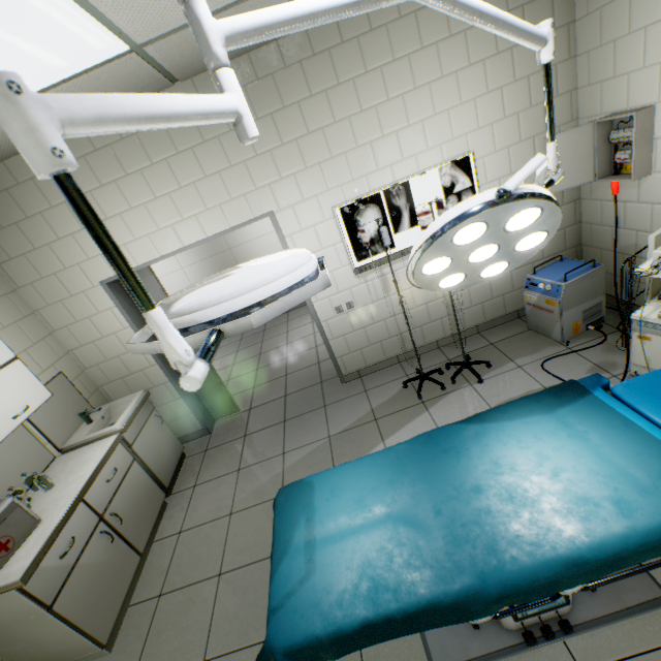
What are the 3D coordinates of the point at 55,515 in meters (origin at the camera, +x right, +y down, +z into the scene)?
(-1.88, 1.27, 2.26)

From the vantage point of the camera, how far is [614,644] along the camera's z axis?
1525mm

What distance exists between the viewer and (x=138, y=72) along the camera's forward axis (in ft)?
7.41

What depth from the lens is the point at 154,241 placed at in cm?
317

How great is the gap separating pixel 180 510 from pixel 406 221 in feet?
11.8

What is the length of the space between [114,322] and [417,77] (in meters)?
3.72

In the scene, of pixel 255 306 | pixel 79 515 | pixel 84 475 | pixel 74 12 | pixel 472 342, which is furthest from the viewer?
pixel 472 342

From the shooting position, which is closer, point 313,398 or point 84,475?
point 84,475

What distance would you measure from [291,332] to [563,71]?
475 cm

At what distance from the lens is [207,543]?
2781 millimetres

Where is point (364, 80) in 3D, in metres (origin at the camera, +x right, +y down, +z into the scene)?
(0.29, -2.14, 2.82)

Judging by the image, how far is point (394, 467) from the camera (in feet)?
5.58

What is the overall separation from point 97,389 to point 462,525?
3948mm

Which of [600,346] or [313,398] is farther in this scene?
[313,398]

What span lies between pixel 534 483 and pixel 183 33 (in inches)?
121

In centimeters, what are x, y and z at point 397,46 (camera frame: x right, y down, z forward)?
(55, -236, 275)

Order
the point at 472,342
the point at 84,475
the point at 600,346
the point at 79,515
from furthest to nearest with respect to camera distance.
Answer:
1. the point at 472,342
2. the point at 600,346
3. the point at 84,475
4. the point at 79,515

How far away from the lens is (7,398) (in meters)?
2.38

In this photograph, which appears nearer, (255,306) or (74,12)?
(255,306)

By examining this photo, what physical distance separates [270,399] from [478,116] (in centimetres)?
382

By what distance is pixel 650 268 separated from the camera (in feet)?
6.81

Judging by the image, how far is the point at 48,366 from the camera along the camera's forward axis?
3.24 meters

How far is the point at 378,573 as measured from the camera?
130 centimetres
